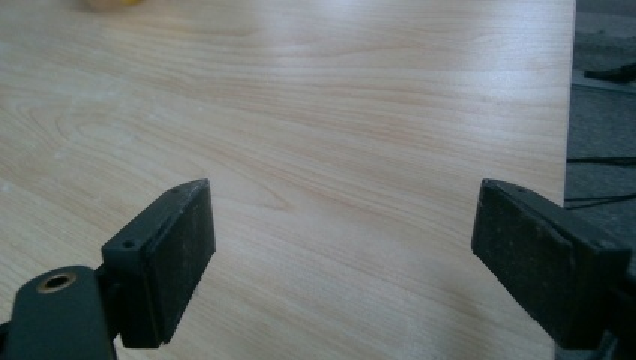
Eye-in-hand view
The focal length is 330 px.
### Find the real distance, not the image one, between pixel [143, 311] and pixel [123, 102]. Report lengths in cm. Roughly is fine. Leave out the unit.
19

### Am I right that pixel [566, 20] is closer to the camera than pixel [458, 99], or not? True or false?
false

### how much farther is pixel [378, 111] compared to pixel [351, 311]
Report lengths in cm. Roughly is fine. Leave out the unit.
6

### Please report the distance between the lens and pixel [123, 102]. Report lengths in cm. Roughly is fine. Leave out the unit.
21

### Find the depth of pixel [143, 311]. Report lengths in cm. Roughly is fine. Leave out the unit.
6

